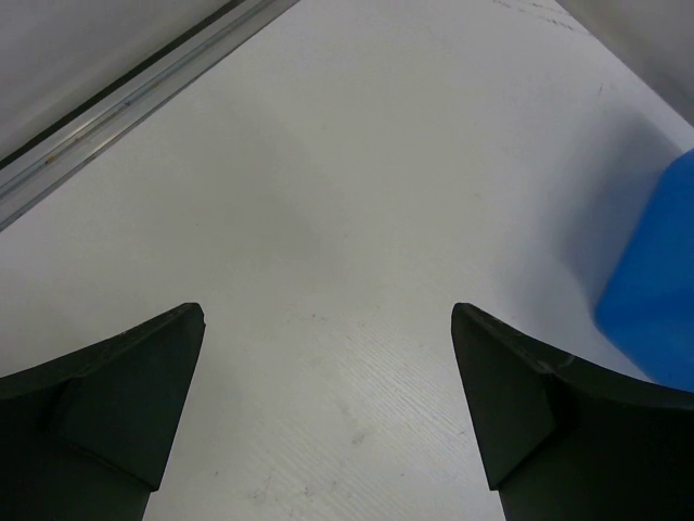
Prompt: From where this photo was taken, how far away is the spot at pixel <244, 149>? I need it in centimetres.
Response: 33.6 cm

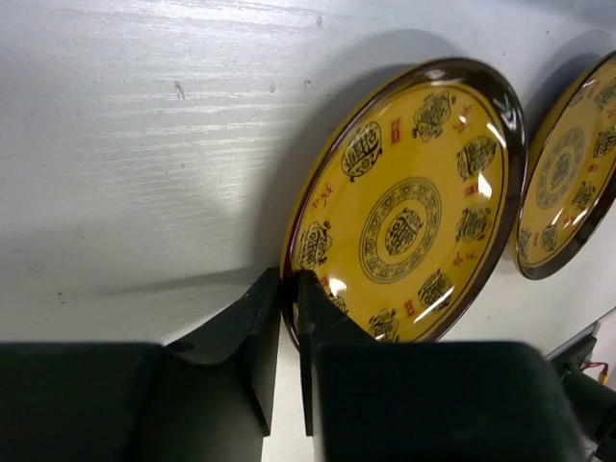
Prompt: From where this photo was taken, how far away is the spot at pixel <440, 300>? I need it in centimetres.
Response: 20.9 cm

